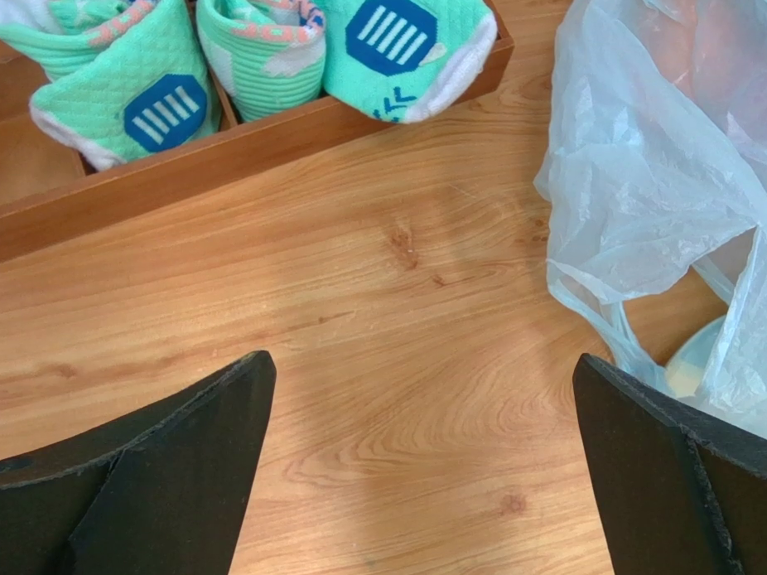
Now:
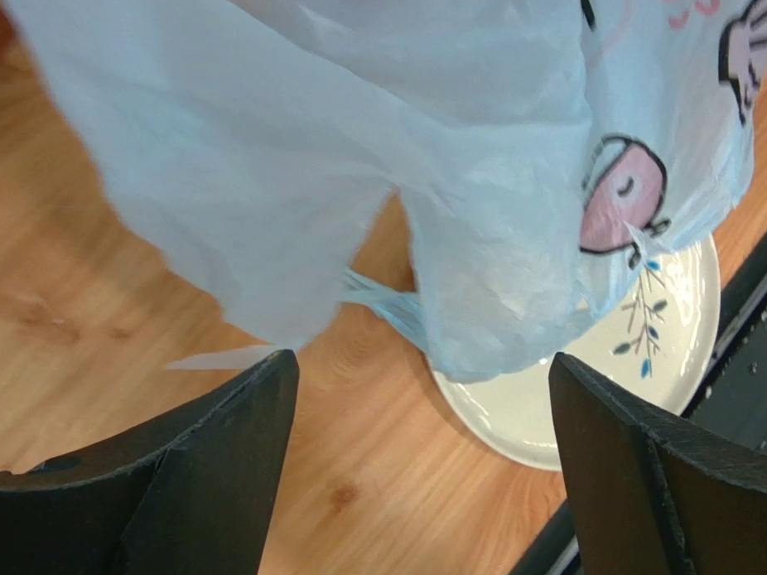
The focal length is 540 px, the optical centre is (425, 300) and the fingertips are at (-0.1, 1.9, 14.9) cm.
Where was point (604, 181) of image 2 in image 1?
out of view
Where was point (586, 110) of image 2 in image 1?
out of view
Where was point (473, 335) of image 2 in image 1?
[745, 375]
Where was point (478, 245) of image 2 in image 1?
out of view
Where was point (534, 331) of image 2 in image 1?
out of view
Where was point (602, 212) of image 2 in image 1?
out of view
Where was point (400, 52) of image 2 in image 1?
out of view
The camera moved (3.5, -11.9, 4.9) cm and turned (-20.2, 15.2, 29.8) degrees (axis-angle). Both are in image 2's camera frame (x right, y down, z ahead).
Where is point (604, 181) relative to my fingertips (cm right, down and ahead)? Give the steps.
Match in image 1: out of view, so can't triangulate
Estimated depth ≈ 20.0 cm
Right of the camera = (x - centre x) · depth / focal length = (604 - 425) · 20.0 / 540 = 6.6 cm
Down from the camera = (y - centre y) · depth / focal length = (181 - 300) · 20.0 / 540 = -4.4 cm
Offset = (right, down, depth) - fingertips = (6.6, -4.4, 20.0) - (-0.1, 1.9, 14.9) = (6.7, -6.3, 5.1) cm
If I closed now, would that point be between the fingertips? no
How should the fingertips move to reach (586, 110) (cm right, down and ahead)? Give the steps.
Match in image 1: out of view, so can't triangulate
Estimated depth ≈ 19.2 cm
Right of the camera = (x - centre x) · depth / focal length = (586 - 425) · 19.2 / 540 = 5.7 cm
Down from the camera = (y - centre y) · depth / focal length = (110 - 300) · 19.2 / 540 = -6.8 cm
Offset = (right, down, depth) - fingertips = (5.7, -6.8, 19.2) - (-0.1, 1.9, 14.9) = (5.8, -8.7, 4.3) cm
If I closed now, would that point be between the fingertips? no
